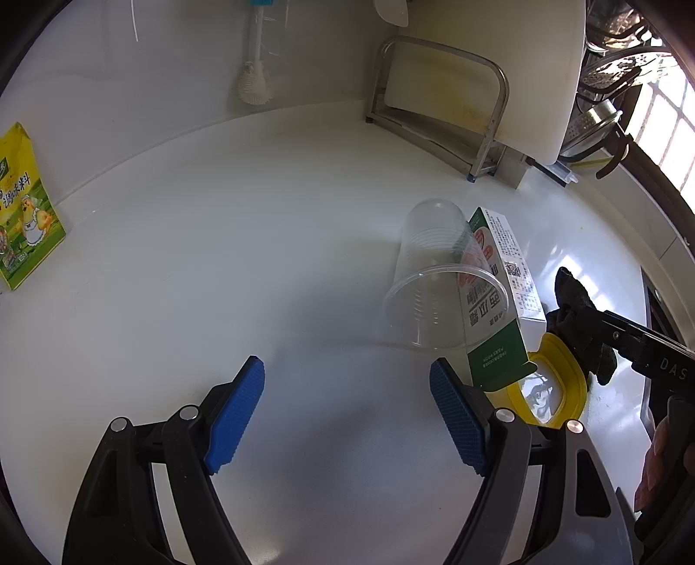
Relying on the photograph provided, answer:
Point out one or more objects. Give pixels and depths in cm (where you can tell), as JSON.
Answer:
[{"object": "bottle brush", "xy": [253, 81], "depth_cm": 23.7}, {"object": "metal rack", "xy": [438, 109], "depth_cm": 29.0}, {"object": "clear plastic cup", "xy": [434, 278]}, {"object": "yellow pouch", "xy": [21, 209]}, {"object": "white counter", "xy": [260, 260], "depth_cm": 18.6}]

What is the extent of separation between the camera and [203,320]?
15.2cm

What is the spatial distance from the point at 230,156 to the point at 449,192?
268mm

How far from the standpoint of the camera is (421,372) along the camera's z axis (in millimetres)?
151

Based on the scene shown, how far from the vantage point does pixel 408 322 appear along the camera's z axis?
17.1 centimetres

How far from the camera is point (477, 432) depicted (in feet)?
0.22

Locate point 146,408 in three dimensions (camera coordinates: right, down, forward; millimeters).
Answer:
(-118, 70, 112)

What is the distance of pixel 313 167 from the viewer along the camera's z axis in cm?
27.2

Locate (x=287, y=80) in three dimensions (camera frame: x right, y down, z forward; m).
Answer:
(-0.081, -0.284, 0.271)

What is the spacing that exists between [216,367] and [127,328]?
0.261 ft

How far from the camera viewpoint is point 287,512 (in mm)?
96

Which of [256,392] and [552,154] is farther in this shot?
[552,154]

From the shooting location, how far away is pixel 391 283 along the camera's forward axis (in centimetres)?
18.8

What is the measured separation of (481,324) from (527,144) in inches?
9.51

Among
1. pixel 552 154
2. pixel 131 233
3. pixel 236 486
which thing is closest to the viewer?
pixel 236 486

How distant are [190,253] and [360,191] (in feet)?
0.55

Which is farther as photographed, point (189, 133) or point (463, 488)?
point (189, 133)

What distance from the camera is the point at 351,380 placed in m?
0.14
